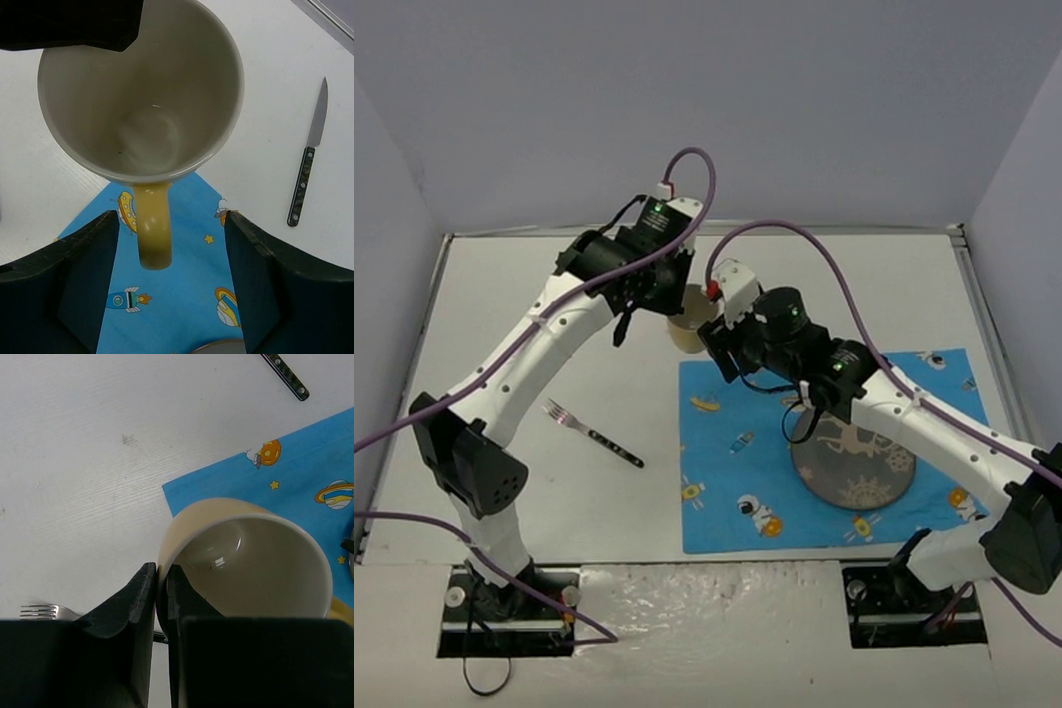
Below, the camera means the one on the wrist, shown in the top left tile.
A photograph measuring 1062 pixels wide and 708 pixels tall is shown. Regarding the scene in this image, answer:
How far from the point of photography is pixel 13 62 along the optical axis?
0.37m

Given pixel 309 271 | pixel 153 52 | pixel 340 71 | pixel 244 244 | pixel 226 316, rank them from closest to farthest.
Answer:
pixel 309 271 < pixel 244 244 < pixel 153 52 < pixel 226 316 < pixel 340 71

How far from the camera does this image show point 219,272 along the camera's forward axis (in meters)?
0.35

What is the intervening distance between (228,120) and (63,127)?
0.07m

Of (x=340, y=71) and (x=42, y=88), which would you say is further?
(x=340, y=71)

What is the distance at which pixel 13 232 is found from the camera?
1.076ft

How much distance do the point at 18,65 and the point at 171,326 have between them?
37.7cm

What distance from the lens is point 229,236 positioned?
13.3cm

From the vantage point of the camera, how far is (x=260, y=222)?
0.38m

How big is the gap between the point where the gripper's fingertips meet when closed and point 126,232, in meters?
0.21

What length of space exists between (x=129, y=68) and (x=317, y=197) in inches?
13.34

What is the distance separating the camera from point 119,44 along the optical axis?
123 millimetres

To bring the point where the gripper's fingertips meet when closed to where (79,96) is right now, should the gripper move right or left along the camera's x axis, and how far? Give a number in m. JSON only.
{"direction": "left", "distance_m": 0.041}

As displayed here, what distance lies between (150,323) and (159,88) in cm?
27.1

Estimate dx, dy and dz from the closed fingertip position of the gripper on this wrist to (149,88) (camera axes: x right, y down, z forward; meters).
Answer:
(-0.013, -0.072, 0.021)

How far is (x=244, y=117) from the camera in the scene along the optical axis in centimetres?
40.7

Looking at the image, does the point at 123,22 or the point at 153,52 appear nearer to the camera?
the point at 123,22

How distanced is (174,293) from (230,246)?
235mm

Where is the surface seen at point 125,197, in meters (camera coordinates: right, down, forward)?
(-0.063, 0.025, 0.355)

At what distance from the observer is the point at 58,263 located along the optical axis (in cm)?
7.9

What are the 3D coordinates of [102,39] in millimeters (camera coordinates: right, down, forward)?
(-30, -55, 116)

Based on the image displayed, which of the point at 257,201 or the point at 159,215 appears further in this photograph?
the point at 257,201

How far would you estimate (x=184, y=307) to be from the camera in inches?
13.30

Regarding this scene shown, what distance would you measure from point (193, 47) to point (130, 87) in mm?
48

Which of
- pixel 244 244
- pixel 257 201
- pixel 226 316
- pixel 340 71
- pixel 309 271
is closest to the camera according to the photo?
pixel 309 271

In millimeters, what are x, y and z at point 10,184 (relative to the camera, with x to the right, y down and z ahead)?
(-199, 8, 339)

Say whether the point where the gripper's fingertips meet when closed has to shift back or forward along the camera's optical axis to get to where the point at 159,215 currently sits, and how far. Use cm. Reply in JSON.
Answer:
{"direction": "back", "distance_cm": 3.7}
